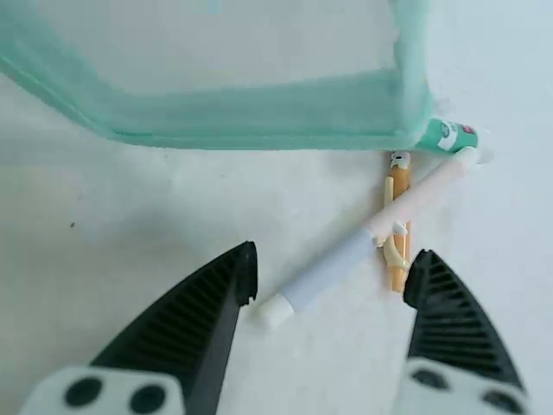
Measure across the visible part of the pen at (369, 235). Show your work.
True size ~ 1.2 cm
Edge pixels: (362, 226), (378, 246)
Apparent size = sqrt((378 - 362)**2 + (246 - 226)**2) = 26 px
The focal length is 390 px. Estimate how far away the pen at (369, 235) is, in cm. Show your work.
Depth = focal length * true size / apparent size = 390 * 1.2 / 26 = 18.0 cm
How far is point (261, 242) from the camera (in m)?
0.184
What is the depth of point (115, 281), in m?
0.161
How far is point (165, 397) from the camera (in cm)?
7.2
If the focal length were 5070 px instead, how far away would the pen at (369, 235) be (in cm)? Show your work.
Depth = focal length * true size / apparent size = 5070 * 1.2 / 26 = 234.0 cm
